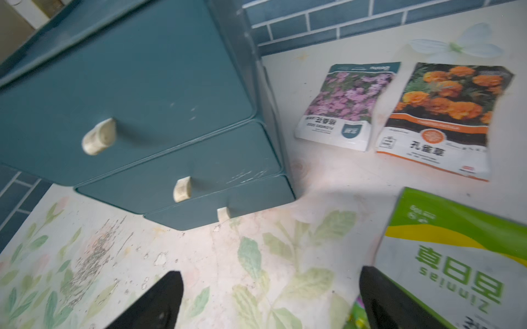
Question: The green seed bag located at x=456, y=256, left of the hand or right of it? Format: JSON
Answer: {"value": "right"}

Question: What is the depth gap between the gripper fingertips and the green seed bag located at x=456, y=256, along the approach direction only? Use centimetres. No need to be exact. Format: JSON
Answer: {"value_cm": 6}

